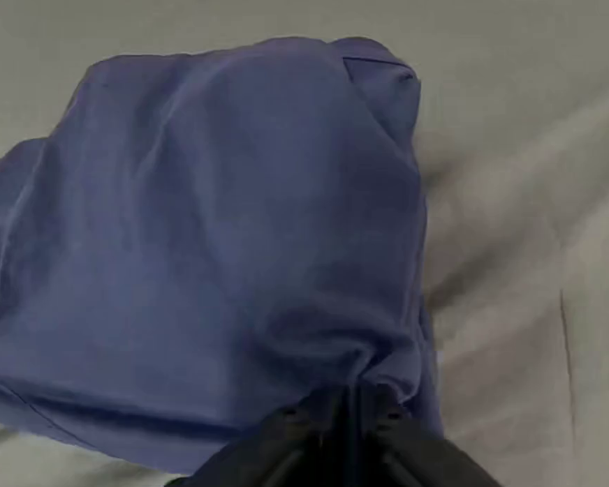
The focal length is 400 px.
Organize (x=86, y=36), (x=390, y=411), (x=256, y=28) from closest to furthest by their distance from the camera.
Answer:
(x=390, y=411)
(x=256, y=28)
(x=86, y=36)

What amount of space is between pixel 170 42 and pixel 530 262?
9.98 inches

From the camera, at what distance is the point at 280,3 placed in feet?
0.77

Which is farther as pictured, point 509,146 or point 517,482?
point 509,146

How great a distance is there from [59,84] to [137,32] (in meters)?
0.07

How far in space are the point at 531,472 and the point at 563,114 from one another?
162mm

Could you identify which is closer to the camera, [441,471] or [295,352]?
[441,471]

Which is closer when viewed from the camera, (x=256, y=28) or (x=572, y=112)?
(x=572, y=112)

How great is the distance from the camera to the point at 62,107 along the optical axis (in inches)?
9.37

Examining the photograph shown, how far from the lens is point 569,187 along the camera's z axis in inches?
5.73

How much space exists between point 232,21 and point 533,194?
0.21 meters

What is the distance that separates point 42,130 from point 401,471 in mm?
287

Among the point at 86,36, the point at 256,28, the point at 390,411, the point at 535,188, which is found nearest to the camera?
the point at 390,411

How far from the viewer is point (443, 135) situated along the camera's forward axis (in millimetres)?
169

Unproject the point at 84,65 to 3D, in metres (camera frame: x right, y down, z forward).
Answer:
(-0.171, -0.130, 0.254)

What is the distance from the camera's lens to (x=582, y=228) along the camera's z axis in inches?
5.42

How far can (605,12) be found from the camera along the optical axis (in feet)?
0.59

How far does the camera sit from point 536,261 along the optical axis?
0.14 metres

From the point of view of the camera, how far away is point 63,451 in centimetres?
15.8

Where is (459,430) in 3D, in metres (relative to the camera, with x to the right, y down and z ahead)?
(0.053, 0.067, 0.123)

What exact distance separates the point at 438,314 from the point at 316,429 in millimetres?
76

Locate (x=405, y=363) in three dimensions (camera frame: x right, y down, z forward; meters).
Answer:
(0.029, 0.036, 0.111)

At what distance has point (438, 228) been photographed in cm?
15.3
